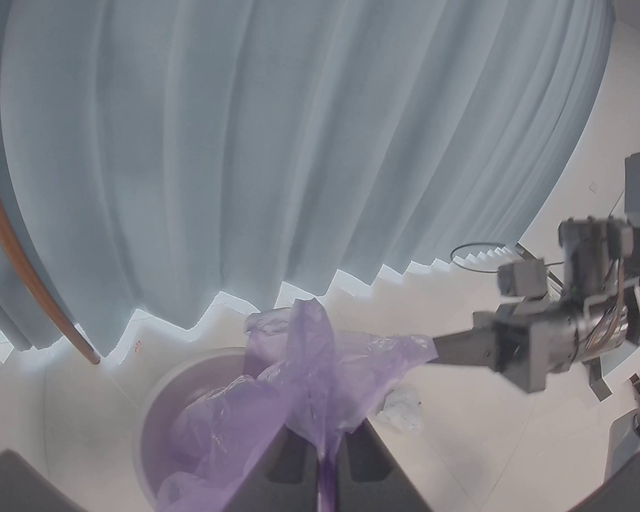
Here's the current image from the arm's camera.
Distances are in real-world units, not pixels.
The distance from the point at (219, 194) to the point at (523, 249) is 245 centimetres.
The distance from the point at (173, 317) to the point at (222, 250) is 19 centimetres.
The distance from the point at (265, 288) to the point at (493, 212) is 118 centimetres.
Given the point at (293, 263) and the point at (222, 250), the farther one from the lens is the point at (293, 263).
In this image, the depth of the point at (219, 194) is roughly 42 centimetres.
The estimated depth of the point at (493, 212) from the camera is 102 centimetres.
